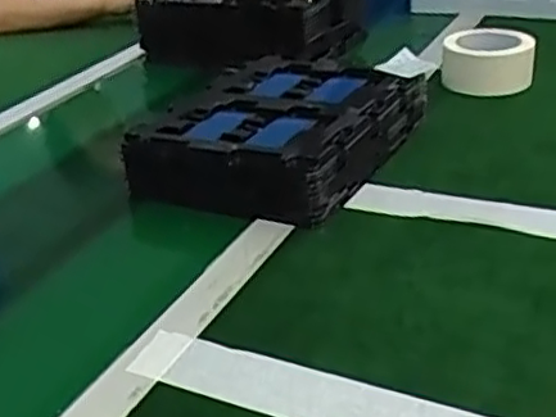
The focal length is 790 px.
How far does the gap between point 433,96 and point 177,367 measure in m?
0.538

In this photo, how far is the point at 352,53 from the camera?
1.234 m

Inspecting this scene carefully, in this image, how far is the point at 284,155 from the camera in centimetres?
69.4

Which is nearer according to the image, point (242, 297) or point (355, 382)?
point (355, 382)

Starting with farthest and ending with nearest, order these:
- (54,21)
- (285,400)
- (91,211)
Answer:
(91,211)
(54,21)
(285,400)

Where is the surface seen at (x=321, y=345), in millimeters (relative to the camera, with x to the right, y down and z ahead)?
(31, 97, 552)

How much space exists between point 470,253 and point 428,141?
0.214 meters

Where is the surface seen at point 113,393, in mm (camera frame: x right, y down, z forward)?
(-110, 124, 528)

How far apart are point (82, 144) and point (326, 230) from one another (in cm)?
104.3

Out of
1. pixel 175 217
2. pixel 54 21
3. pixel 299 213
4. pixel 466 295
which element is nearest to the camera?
pixel 466 295

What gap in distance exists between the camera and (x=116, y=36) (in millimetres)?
1250

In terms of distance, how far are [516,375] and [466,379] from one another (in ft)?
0.113

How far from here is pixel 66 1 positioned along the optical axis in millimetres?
1312

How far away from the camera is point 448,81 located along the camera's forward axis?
0.979 m

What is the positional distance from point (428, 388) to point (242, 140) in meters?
0.328

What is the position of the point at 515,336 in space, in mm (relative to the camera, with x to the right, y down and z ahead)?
(170, 92, 559)

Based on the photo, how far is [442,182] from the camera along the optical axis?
0.766m

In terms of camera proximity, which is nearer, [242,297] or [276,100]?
[242,297]

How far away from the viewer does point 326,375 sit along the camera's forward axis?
0.533 m

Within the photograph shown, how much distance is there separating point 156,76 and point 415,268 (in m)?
0.689

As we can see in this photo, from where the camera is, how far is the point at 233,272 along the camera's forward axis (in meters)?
0.650

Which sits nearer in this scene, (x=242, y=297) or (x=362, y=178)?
(x=242, y=297)

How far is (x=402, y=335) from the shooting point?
0.568 metres
